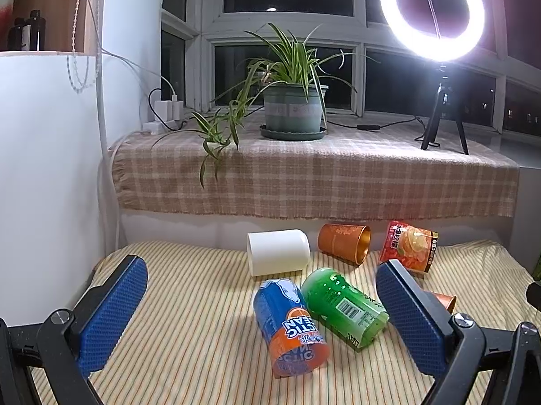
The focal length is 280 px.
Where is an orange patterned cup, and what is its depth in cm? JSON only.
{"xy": [344, 243], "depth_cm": 45.6}
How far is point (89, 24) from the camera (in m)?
0.39
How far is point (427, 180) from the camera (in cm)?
46.7
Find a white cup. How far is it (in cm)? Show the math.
Position in the image: (278, 252)
Edges: (247, 255), (309, 248)
Apparent size = sqrt((309 - 247)^2 + (255 - 248)^2) = 62 px
Physical size ≈ 9.9 cm
Depth = focal length * physical size / apparent size = 280 * 9.9 / 62 = 44.7 cm
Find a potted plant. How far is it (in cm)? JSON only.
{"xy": [292, 109], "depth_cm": 54.5}
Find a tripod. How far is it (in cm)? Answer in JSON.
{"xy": [434, 14], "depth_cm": 44.4}
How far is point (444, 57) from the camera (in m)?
0.46
